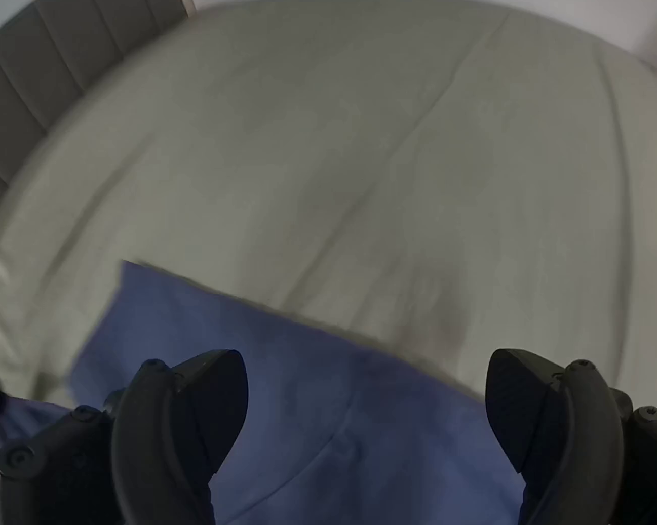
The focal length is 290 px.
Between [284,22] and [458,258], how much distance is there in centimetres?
48.4

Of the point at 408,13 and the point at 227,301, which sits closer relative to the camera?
the point at 227,301

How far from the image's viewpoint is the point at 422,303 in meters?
0.159

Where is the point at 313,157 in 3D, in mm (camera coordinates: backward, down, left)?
(-218, -83, 13)

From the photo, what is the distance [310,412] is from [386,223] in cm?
12.4

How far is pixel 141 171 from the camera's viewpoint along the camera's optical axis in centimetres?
24.9

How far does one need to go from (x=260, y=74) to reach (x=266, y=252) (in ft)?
0.807

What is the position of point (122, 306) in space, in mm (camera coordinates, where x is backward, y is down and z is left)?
(-188, 38, 160)

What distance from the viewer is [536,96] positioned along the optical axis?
222mm

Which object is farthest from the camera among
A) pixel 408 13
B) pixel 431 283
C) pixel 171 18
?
pixel 171 18

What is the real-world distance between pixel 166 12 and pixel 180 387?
3.500 ft

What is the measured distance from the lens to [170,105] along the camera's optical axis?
29.8 centimetres

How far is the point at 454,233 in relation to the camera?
6.81 inches

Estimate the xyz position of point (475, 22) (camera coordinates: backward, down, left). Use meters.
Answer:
(-0.315, -0.393, -0.234)

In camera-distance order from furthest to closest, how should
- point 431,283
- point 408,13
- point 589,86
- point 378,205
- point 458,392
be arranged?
point 408,13, point 589,86, point 378,205, point 431,283, point 458,392

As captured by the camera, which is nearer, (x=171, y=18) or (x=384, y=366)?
(x=384, y=366)

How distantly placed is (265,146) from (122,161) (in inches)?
7.37

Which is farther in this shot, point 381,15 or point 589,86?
point 381,15

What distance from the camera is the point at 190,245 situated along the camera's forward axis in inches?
7.89

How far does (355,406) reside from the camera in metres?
0.141

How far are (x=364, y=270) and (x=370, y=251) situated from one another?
0.044 ft

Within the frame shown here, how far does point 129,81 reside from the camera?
381mm

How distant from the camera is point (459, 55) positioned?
0.267 m
